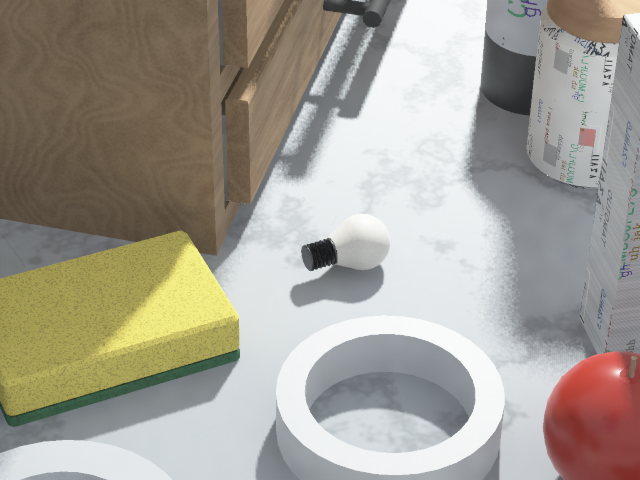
The distance of the bulb at [350, 245] from the sponge at [110, 326] is about 13 cm.
The bulb at [350, 245] appears at a camera distance of 81 cm.
From pixel [621, 66] to pixel [74, 116] it is 27 cm.
Between pixel [138, 260] and pixel [609, 379], the nearer to the camera turns out to be pixel [609, 379].
